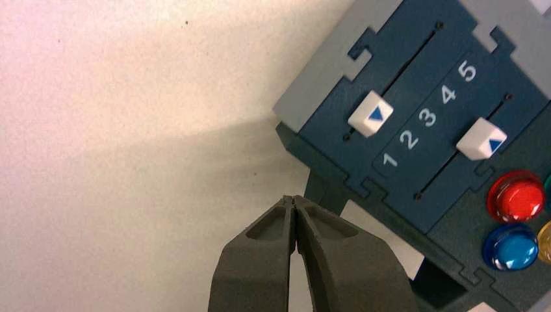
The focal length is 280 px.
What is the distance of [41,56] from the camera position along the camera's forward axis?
0.206m

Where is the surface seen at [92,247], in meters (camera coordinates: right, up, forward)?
(-0.161, -0.079, 0.247)

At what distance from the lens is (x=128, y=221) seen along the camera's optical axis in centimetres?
24.3

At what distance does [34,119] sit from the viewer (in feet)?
0.710

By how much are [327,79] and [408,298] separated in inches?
4.05

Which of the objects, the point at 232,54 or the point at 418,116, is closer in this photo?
the point at 418,116

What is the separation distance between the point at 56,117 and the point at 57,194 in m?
0.064

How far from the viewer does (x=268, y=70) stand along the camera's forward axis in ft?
0.727

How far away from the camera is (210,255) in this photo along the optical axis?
25.8cm

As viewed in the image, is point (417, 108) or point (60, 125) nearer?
point (417, 108)

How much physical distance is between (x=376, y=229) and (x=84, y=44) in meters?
0.286

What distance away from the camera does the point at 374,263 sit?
75mm

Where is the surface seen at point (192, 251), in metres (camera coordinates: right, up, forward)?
(-0.075, -0.085, 0.255)

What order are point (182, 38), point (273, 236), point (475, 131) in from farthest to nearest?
point (182, 38)
point (475, 131)
point (273, 236)

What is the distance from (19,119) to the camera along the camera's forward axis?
0.707 feet

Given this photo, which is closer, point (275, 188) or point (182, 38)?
point (182, 38)

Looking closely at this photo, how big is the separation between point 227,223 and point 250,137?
0.267 ft

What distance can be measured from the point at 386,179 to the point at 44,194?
26.5 cm

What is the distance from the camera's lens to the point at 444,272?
0.192 m

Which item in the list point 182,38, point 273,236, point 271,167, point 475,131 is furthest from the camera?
point 271,167

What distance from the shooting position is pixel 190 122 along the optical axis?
8.94 inches

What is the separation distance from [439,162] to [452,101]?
1.32 inches

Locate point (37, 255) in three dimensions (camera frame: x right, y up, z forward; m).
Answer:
(-0.208, -0.085, 0.244)
